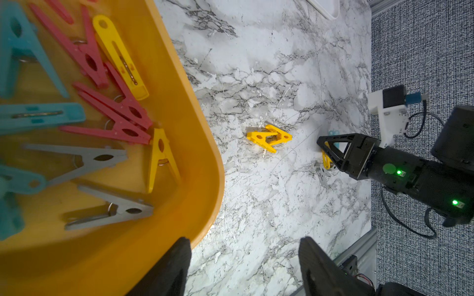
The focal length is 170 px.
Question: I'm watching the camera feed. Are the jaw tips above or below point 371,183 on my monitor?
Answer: below

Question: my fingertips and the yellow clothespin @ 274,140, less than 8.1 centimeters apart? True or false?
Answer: false

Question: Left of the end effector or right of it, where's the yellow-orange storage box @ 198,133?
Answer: left

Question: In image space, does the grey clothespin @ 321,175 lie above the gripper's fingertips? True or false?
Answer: true

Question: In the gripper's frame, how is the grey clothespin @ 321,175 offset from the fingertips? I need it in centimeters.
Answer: right 16.9 centimeters, then down 11.3 centimeters, then forward 22.5 centimeters

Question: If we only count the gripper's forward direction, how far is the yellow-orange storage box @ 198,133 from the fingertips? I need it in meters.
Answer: 0.057 meters

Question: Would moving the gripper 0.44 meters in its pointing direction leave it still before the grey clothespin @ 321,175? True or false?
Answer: false

